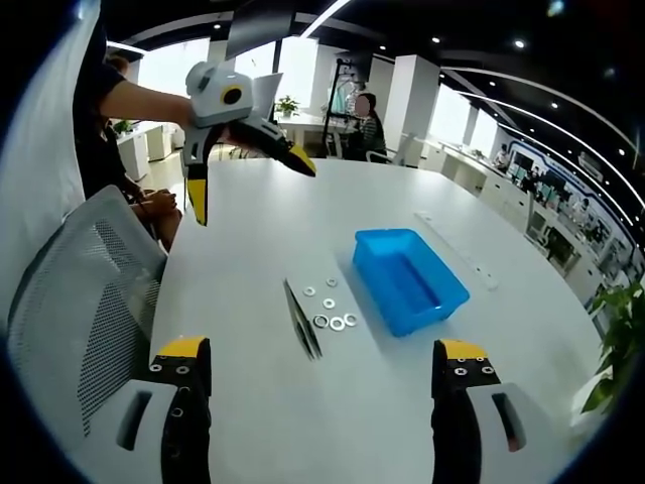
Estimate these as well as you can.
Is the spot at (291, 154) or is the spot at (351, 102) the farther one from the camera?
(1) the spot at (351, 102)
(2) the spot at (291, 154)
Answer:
(1)
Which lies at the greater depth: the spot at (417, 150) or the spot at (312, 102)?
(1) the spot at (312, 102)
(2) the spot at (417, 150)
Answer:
(1)
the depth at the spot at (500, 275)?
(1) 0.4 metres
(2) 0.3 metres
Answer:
(1)
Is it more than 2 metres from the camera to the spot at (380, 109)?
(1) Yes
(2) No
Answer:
(1)
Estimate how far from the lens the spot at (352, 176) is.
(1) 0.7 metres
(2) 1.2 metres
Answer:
(1)
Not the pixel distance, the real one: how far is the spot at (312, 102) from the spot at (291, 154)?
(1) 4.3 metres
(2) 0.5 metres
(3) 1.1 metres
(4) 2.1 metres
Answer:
(1)
